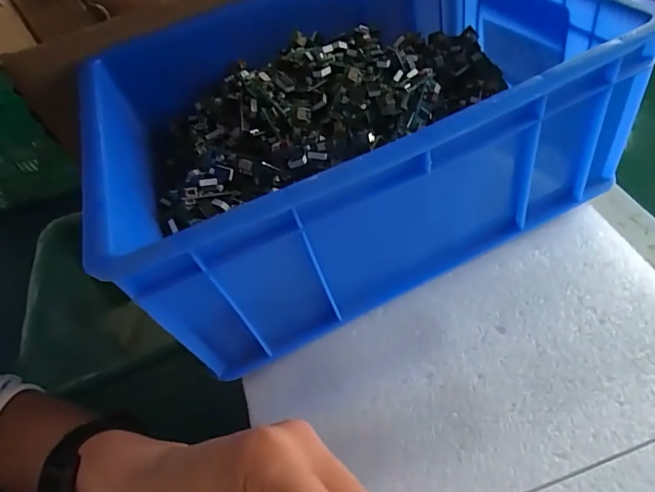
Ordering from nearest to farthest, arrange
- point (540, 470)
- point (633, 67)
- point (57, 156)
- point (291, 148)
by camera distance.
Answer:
1. point (540, 470)
2. point (633, 67)
3. point (291, 148)
4. point (57, 156)

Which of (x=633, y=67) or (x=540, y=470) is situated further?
(x=633, y=67)

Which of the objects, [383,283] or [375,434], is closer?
[375,434]

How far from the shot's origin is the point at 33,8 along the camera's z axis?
52.8 centimetres

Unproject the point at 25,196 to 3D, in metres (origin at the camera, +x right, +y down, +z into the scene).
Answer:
(-1.211, -0.198, 1.932)

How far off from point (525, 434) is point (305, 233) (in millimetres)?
159

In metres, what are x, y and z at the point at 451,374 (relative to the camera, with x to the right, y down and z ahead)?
(0.075, 0.077, 0.258)

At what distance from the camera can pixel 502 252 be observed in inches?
12.10

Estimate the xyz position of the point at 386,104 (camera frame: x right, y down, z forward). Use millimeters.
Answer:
(43, -100, 313)

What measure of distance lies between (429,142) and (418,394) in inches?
5.69

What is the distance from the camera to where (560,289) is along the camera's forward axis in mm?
276

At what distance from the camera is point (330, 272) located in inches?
10.59

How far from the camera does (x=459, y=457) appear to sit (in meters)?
0.230

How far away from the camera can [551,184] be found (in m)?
0.311

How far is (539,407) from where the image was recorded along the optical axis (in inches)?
9.26

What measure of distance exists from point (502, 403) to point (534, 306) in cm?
7.0

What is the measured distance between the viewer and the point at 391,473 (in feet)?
0.765

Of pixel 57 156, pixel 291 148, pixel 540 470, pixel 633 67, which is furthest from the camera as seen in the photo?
pixel 57 156

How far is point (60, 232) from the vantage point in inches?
42.83

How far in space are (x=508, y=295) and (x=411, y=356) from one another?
7.8 centimetres

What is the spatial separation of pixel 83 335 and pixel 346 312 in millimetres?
974

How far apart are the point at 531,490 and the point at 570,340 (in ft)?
0.295

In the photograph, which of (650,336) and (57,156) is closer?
(650,336)
